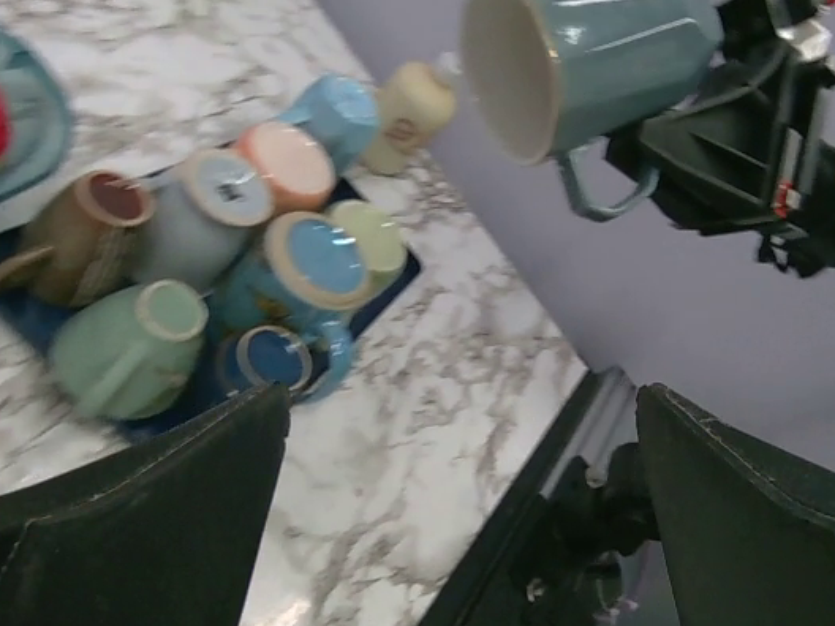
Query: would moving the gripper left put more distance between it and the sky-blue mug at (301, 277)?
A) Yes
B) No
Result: B
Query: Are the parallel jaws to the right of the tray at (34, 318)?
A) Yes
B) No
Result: A
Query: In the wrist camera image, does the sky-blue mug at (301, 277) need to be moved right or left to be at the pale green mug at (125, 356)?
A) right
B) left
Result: B
